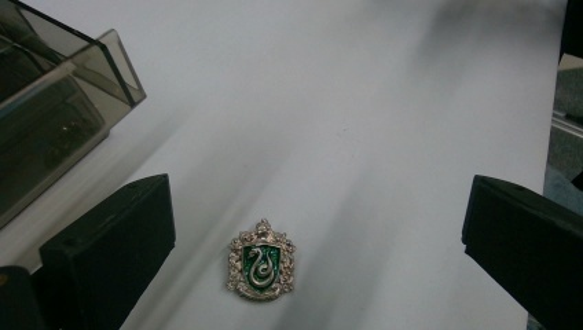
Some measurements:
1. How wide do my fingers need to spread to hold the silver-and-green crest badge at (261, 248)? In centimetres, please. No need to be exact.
3 centimetres
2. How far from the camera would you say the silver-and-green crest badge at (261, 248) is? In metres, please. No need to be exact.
0.15 metres
